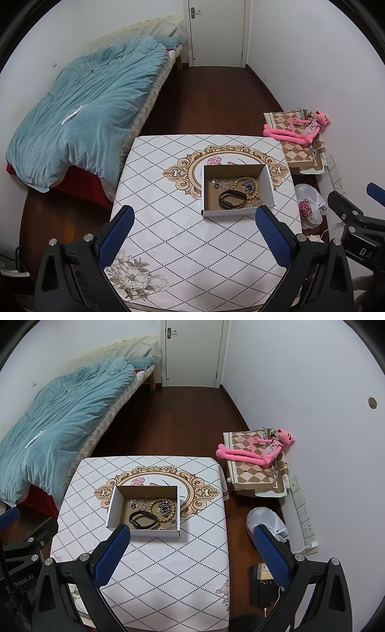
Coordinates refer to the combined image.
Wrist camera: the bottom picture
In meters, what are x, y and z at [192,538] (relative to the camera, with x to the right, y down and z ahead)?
(0.002, 0.147, 0.379)

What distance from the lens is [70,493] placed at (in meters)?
0.423

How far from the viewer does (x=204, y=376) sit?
1910 millimetres

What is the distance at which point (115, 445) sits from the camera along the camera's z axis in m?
1.203

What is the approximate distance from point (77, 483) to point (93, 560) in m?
0.550

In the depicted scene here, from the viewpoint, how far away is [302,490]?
24.97 inches

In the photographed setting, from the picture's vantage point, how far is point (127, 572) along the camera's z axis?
1.020 ft

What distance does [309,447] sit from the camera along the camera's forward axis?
559mm

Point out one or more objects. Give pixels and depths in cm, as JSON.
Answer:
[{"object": "white plastic bag", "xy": [264, 519], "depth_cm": 73.9}]

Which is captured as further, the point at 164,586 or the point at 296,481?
the point at 296,481

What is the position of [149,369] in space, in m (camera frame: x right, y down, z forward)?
(-0.515, -1.395, 1.362)

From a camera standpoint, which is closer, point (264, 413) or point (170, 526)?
point (170, 526)

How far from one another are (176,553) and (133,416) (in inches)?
63.89

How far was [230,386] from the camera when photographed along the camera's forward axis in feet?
5.384

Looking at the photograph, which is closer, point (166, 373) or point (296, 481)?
point (296, 481)

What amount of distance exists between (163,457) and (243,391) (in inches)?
53.17

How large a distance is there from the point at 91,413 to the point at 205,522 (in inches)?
29.47

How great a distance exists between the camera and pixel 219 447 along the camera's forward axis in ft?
2.906
